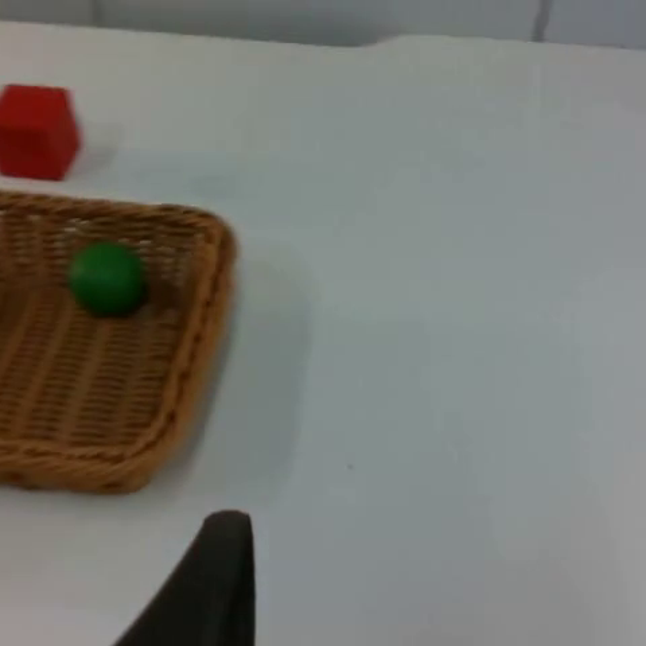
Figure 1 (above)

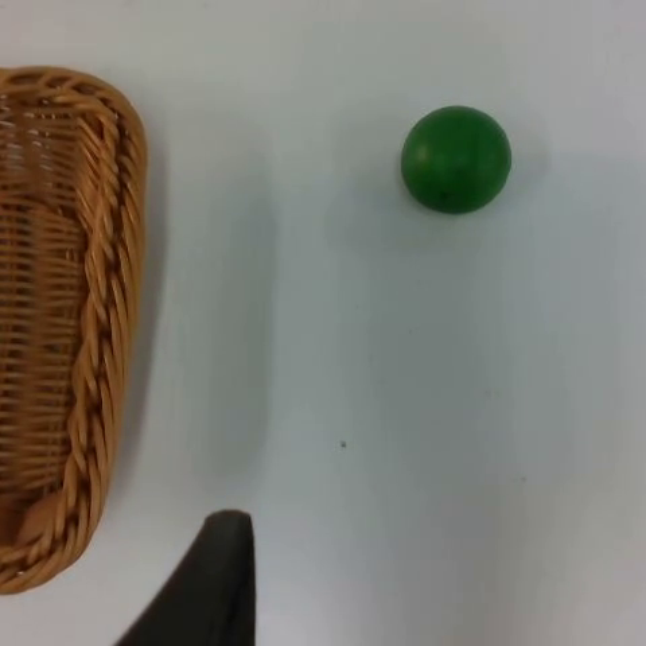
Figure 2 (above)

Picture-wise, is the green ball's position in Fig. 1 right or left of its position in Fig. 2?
left
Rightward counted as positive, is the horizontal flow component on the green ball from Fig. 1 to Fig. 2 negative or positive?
positive
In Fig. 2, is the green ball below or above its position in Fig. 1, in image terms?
above
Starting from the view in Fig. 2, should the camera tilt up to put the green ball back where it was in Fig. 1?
yes
